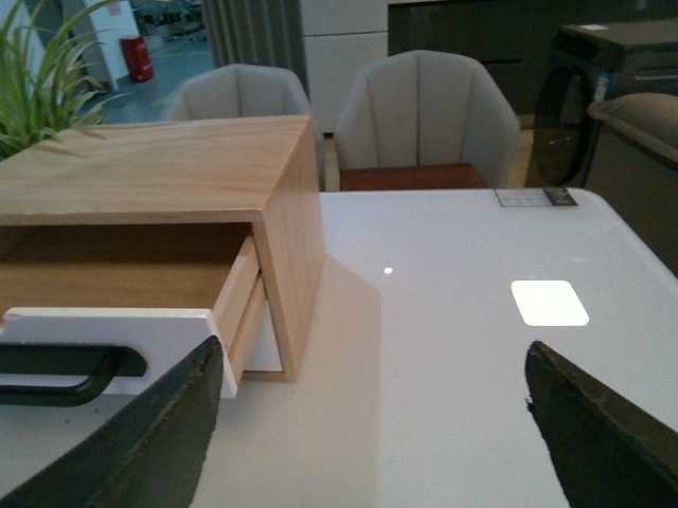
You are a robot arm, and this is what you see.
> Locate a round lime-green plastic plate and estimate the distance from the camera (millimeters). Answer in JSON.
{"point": null, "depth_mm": null}
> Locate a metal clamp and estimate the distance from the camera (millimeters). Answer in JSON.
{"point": null, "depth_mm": null}
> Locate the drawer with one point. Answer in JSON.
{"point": [118, 328]}
